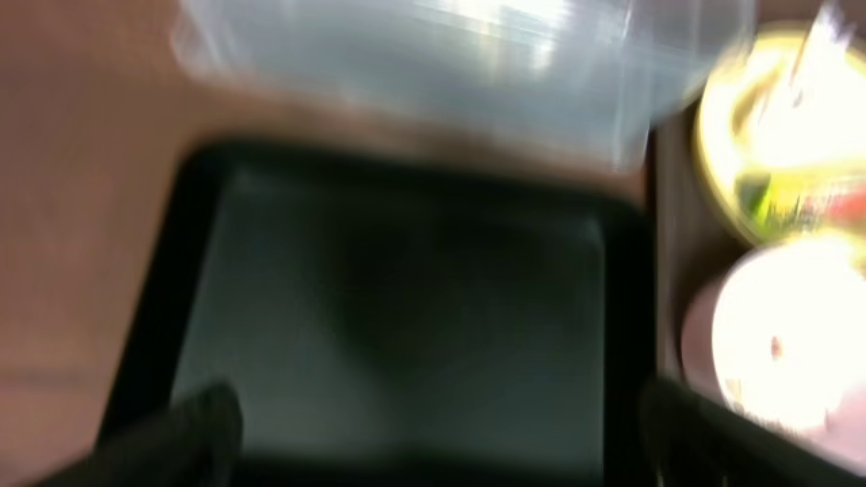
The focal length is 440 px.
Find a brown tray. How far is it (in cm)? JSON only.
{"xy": [701, 249], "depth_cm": 29.8}
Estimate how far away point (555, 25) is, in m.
0.33
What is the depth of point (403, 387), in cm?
25.3
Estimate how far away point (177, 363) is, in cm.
24.2
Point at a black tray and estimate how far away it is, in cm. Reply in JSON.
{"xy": [410, 303], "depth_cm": 26.6}
